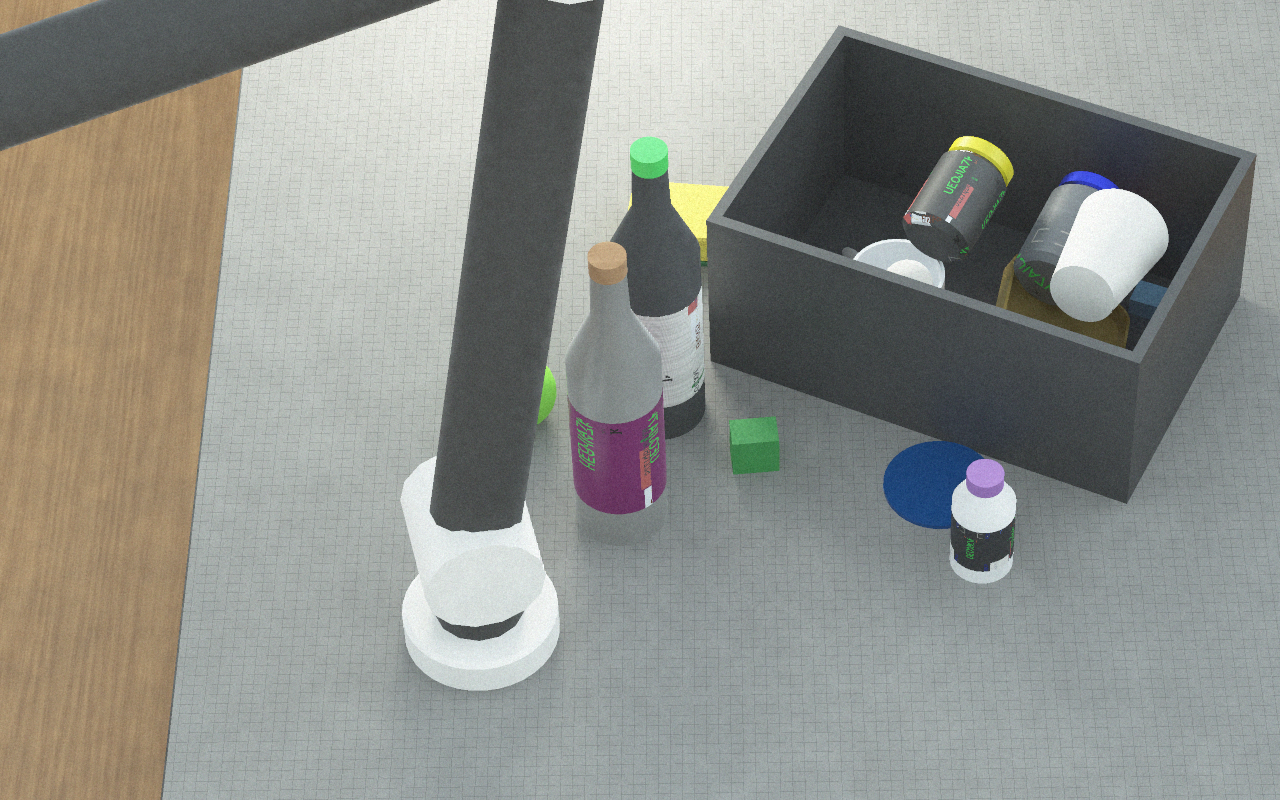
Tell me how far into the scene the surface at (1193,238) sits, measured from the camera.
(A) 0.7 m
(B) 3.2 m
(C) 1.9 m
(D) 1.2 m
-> (B)
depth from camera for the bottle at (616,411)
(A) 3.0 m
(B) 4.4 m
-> (A)
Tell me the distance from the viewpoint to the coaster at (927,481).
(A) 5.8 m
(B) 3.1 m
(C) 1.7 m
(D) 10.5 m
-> (B)
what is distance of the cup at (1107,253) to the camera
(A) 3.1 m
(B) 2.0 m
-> (A)
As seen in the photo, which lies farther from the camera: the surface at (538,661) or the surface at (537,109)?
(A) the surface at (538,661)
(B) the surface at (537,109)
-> (A)
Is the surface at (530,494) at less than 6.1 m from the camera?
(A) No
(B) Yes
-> (B)
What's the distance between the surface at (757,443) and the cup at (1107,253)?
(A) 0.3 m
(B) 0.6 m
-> (A)
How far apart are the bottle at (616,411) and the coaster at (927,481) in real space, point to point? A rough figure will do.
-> 0.3 m.
